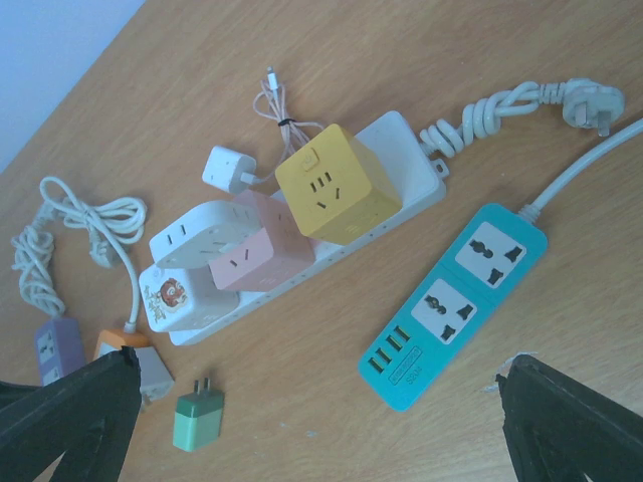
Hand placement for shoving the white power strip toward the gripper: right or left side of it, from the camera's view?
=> right
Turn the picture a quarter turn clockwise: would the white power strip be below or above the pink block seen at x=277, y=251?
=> below
